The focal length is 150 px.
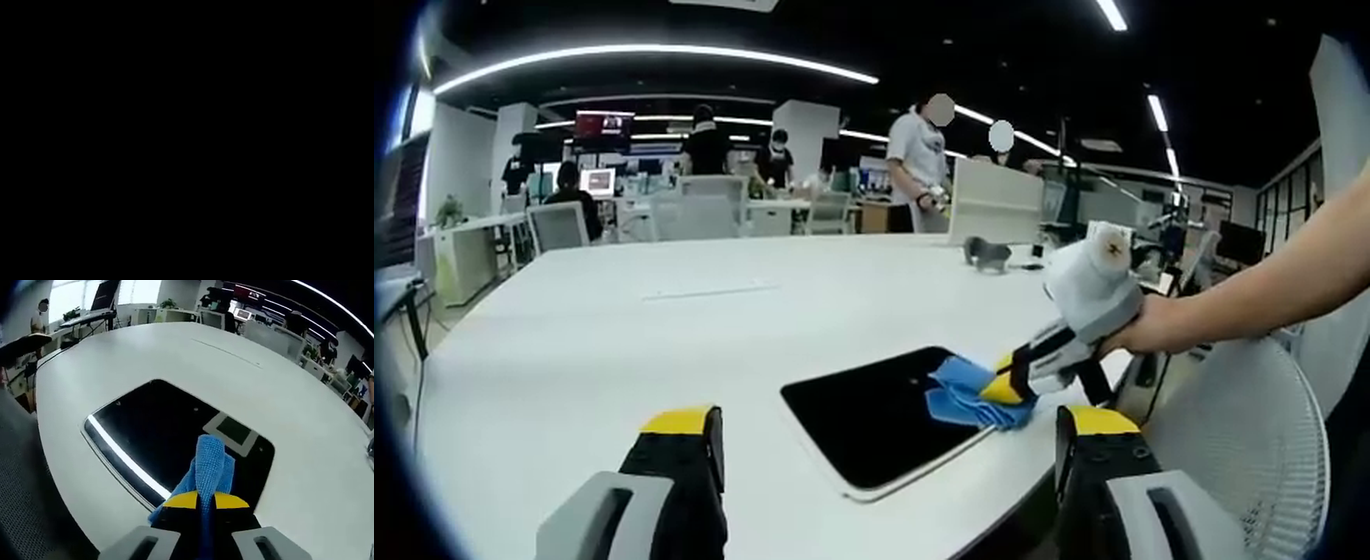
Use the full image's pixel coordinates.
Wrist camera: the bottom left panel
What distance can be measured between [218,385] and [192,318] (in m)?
4.722

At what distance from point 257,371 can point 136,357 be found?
0.348 metres

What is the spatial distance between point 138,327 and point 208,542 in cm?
90.2

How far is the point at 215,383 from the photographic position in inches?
11.12

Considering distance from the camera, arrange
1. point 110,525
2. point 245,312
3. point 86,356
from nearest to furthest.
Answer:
point 110,525 < point 86,356 < point 245,312

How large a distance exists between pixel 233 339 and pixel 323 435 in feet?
2.404

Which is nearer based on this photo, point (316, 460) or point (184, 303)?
point (316, 460)

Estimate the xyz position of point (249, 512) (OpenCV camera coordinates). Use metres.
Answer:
(0.034, 0.052, 0.064)

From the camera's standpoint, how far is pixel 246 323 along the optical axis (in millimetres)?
921

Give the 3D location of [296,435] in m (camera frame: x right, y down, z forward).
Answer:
(0.196, 0.025, 0.210)

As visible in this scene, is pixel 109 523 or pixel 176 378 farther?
pixel 176 378

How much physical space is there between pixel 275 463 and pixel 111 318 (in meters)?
1.101

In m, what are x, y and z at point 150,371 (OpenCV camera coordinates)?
(-0.077, -0.102, 0.286)

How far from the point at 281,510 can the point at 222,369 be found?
1.082 ft

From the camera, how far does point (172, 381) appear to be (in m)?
0.265

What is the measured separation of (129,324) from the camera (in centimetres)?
390.0

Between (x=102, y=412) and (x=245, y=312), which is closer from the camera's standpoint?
(x=102, y=412)

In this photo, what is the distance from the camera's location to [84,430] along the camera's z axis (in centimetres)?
15.4

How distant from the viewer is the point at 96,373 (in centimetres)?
26.1

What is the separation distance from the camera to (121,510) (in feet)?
0.344

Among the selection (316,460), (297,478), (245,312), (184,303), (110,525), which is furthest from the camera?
(184,303)

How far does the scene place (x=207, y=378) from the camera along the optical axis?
11.62 inches

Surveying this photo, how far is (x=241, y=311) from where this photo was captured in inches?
83.42
